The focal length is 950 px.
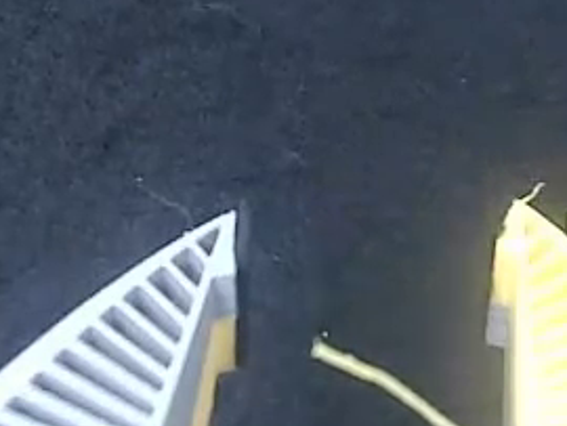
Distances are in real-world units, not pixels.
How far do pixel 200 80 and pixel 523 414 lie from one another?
5.22 inches

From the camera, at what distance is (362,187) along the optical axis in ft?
0.69

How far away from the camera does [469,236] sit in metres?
0.21

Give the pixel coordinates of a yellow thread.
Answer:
(410, 401)

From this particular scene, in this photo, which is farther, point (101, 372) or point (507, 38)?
point (507, 38)

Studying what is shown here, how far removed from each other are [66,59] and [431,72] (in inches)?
3.30

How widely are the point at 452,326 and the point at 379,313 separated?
1.6 centimetres

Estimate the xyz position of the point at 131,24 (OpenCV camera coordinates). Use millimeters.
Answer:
(-35, -43, 218)

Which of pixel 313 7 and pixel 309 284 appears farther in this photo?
pixel 313 7

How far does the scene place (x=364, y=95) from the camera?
21.9 centimetres

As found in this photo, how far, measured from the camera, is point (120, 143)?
0.20 meters

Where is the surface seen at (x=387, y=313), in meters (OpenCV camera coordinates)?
(0.021, 0.021, 0.199)

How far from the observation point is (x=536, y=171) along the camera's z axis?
21.8cm

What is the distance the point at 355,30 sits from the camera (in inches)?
8.92

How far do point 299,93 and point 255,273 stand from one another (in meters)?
0.04

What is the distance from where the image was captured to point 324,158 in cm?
21.1

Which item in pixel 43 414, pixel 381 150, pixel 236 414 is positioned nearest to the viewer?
pixel 43 414

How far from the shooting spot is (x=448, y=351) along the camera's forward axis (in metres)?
0.20
